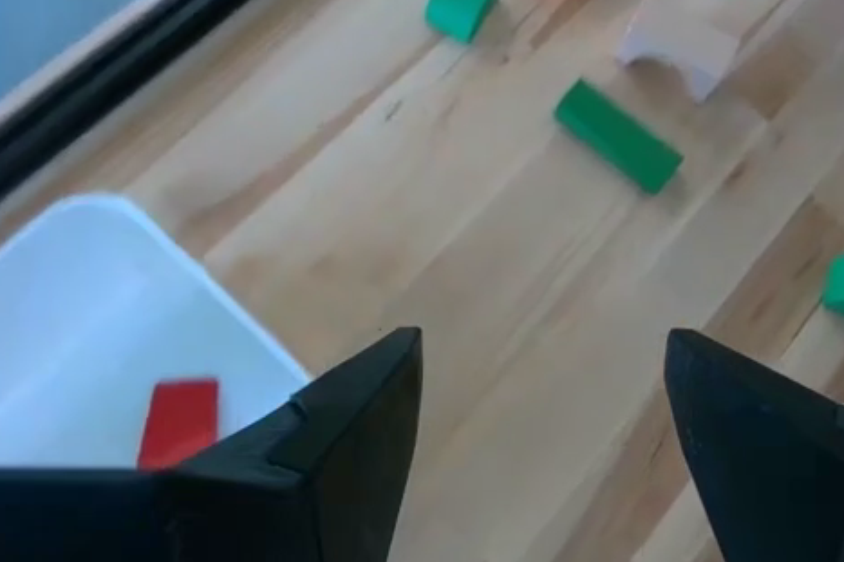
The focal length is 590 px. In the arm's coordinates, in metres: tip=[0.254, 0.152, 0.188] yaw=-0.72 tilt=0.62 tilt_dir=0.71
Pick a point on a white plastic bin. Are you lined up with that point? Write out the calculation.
White plastic bin: at (44, 342)
Where the gripper would land if it went straight down: (485, 395)
Offset right in the image ≈ -0.214 m
Offset up in the image ≈ 0.024 m
Image right, in the arm's axes = (cos(yaw), sin(yaw)) = (cos(-0.72), sin(-0.72)) = (0.752, -0.659)
Image up, in the arm's axes = (-sin(yaw), cos(yaw)) = (0.659, 0.752)
Move = offset right * image right + offset up * image up = -0.214 * (0.752, -0.659) + 0.024 * (0.659, 0.752) = (-0.145, 0.159) m
New position = tip + move = (0.254, 0.152) + (-0.145, 0.159) = (0.109, 0.311) m
Distance to move = sqrt((-0.145)^2 + 0.159^2) = 0.215 m
Lined up (within 0.02 m)? 0.215 >= 0.02, so no
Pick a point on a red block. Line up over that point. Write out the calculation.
Red block: at (185, 421)
Where the gripper would land if it went straight down: (485, 395)
Offset right in the image ≈ -0.145 m
Offset up in the image ≈ -0.012 m
Image right, in the arm's axes = (cos(yaw), sin(yaw)) = (cos(-0.72), sin(-0.72)) = (0.752, -0.659)
Image up, in the arm's axes = (-sin(yaw), cos(yaw)) = (0.659, 0.752)
Move = offset right * image right + offset up * image up = -0.145 * (0.752, -0.659) + (-0.012) * (0.659, 0.752) = (-0.117, 0.087) m
New position = tip + move = (0.254, 0.152) + (-0.117, 0.087) = (0.137, 0.239) m
Distance to move = sqrt((-0.117)^2 + 0.087^2) = 0.146 m
Already lined up (within 0.02 m)? 0.146 >= 0.02, so no
